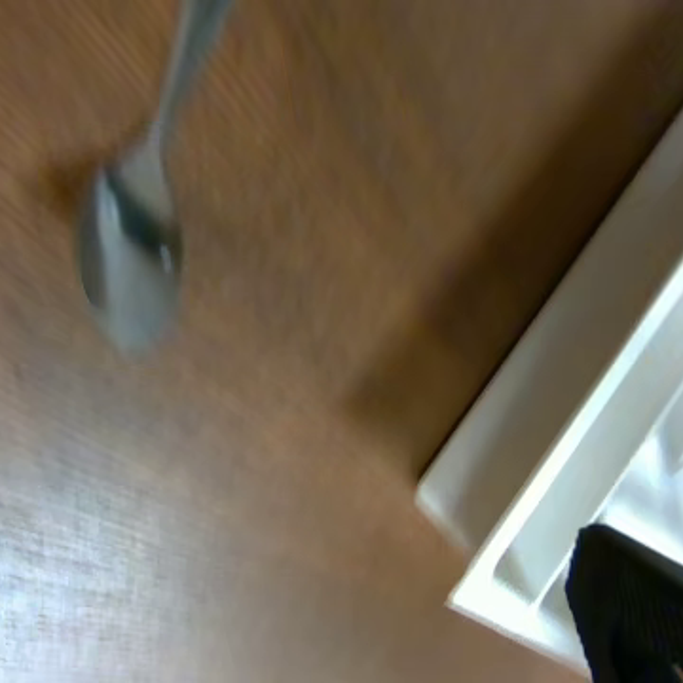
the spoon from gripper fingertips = 6.8 centimeters
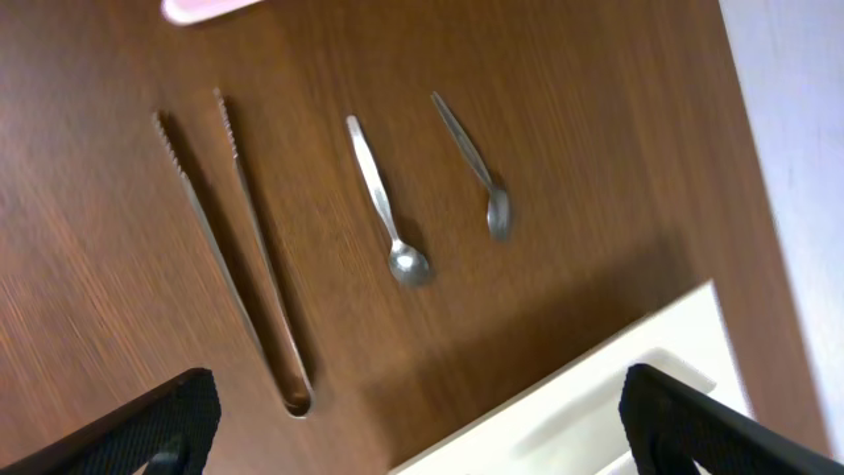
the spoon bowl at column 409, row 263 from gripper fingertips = 22.6 centimeters
